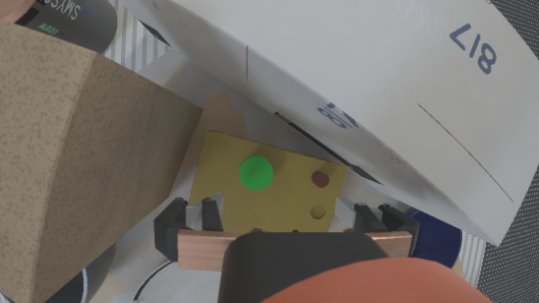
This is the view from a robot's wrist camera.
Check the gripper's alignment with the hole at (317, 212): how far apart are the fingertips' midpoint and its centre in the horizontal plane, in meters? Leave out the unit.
0.035
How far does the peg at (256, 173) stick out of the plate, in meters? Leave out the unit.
0.014
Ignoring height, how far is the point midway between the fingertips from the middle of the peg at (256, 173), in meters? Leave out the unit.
0.020
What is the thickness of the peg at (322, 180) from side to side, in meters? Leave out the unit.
0.010
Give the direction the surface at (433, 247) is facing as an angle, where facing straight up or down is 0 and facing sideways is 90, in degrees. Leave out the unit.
57
